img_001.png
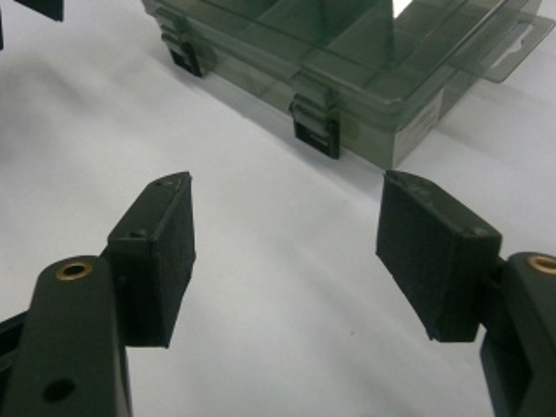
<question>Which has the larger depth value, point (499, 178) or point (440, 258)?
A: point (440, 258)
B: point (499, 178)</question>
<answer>B</answer>
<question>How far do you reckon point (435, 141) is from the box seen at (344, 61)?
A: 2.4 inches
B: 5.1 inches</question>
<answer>A</answer>
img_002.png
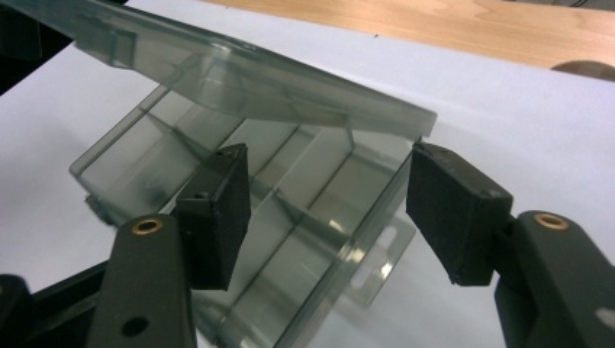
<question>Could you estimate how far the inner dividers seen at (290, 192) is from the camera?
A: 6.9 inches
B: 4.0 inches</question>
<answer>A</answer>
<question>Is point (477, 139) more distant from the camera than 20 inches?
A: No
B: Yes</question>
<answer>A</answer>
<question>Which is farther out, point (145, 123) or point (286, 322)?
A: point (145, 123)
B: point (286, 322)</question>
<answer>A</answer>
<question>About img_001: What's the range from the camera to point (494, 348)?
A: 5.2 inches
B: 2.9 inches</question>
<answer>B</answer>
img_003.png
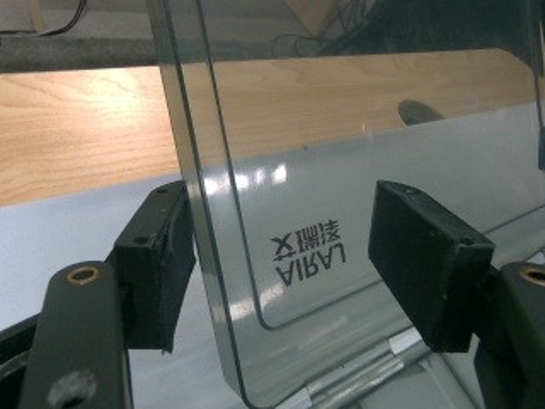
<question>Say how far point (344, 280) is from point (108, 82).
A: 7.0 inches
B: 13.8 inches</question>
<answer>A</answer>
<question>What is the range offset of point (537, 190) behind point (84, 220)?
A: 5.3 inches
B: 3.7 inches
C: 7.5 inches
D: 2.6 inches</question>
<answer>D</answer>
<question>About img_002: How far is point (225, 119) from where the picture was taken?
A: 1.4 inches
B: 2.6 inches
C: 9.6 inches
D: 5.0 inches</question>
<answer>C</answer>
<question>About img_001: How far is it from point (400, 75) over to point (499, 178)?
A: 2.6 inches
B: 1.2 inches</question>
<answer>A</answer>
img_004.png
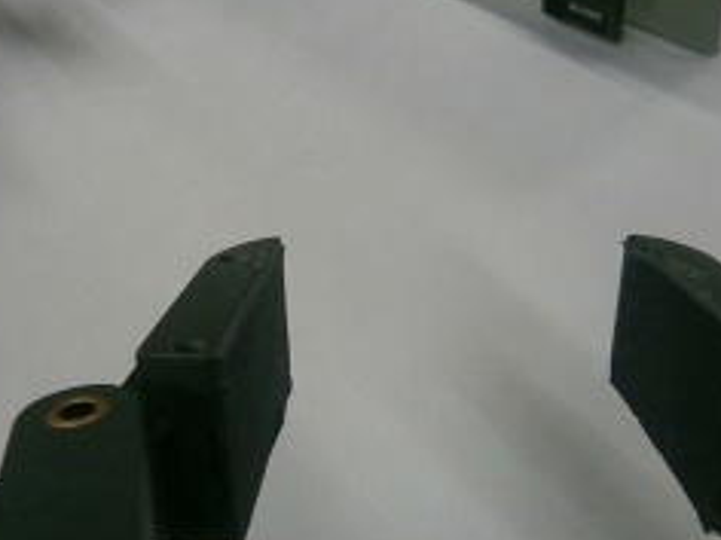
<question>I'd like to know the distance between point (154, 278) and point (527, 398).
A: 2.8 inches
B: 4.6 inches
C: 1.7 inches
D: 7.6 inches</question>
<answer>B</answer>
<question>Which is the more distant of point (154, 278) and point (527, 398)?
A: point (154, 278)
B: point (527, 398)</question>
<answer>A</answer>
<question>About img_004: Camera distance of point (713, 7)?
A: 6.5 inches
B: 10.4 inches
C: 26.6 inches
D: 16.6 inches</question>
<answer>A</answer>
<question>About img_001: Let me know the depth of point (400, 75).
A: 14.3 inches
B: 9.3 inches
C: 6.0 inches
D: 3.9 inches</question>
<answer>C</answer>
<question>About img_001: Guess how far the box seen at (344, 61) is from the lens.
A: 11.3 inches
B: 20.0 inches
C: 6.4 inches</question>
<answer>C</answer>
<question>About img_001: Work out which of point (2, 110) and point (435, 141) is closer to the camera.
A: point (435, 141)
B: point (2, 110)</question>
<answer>A</answer>
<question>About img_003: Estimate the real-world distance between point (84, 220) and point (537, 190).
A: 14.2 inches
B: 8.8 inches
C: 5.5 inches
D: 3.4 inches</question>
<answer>B</answer>
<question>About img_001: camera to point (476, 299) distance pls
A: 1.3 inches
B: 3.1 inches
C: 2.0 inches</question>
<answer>B</answer>
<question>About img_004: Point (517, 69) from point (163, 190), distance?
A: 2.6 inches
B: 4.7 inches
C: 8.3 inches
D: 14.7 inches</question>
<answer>B</answer>
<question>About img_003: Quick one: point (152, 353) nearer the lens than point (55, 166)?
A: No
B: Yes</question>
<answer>B</answer>
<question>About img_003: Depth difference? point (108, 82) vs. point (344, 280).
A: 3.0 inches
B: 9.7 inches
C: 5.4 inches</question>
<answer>A</answer>
